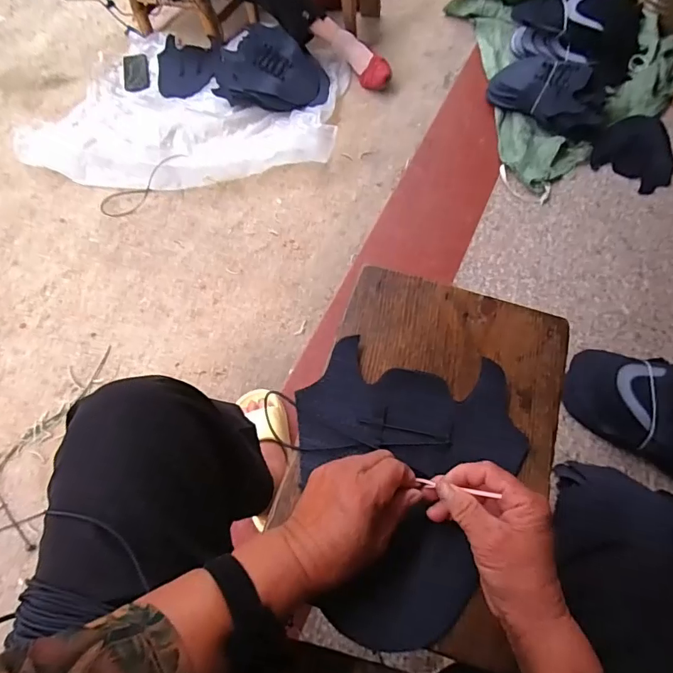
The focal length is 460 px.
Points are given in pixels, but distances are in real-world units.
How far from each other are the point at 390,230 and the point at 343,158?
297 mm

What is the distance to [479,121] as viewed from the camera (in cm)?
121.0

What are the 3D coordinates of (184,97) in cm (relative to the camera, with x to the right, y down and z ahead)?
(-44.8, -70.4, 135.2)

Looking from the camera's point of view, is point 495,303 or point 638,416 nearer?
point 495,303

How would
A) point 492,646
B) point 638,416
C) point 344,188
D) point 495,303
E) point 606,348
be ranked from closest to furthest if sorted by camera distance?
point 492,646, point 495,303, point 638,416, point 606,348, point 344,188

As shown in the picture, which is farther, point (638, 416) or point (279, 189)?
point (279, 189)

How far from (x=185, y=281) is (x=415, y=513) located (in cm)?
82.2

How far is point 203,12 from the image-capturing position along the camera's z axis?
4.573 ft

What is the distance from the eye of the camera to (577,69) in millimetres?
1142

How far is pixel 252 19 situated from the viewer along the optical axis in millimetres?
1431

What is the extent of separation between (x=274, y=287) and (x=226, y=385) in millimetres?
247

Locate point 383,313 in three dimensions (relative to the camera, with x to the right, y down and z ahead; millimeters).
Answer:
(51, -24, 489)

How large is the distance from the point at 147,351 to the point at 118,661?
30.76 inches

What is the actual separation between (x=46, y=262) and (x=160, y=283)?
0.298m

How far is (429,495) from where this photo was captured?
37.7cm

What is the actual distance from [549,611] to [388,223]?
0.862 m

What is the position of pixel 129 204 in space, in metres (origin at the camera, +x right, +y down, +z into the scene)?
(-0.530, -0.336, 1.171)

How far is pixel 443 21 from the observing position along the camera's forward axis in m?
1.439

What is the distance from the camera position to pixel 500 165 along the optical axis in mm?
1147

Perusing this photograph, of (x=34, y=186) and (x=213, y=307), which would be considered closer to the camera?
(x=213, y=307)

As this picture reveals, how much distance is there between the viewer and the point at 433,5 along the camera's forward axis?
148.6 cm

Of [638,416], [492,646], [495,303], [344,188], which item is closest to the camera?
[492,646]

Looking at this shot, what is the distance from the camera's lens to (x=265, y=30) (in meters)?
1.312
